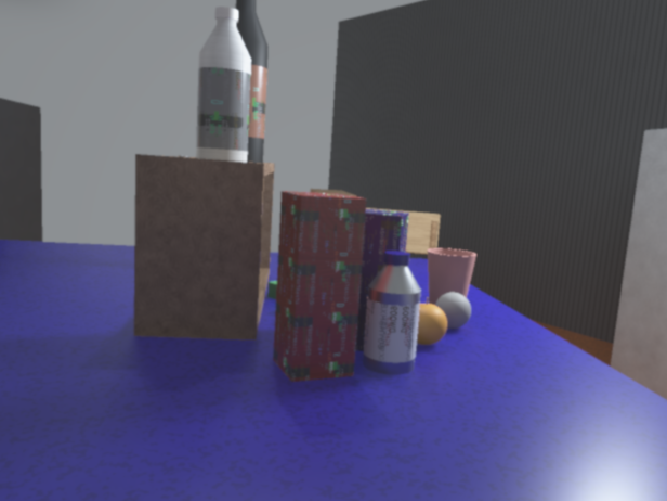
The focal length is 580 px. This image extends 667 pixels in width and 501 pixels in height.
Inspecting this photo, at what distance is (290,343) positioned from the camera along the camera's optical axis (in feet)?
2.119

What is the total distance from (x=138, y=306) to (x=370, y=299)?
0.308 meters

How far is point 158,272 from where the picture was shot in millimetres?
766

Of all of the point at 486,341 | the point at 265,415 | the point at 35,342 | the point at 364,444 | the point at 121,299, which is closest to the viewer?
the point at 364,444

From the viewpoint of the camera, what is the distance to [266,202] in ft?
3.970

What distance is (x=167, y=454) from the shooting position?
18.63 inches

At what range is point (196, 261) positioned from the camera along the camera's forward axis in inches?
30.19

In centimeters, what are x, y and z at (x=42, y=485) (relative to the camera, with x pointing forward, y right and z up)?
(42.3, -20.5, -16.6)

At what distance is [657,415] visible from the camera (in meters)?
0.602

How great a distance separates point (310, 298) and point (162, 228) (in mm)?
241

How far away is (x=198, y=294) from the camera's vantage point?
2.537 ft

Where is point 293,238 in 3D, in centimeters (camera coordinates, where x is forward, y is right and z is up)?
(63.7, -4.3, 1.3)

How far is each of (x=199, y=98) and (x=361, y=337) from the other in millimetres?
385

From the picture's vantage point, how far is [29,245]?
4.657 feet

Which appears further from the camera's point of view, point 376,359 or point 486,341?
point 486,341

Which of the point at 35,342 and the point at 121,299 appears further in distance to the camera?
the point at 121,299

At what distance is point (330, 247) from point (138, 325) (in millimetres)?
304
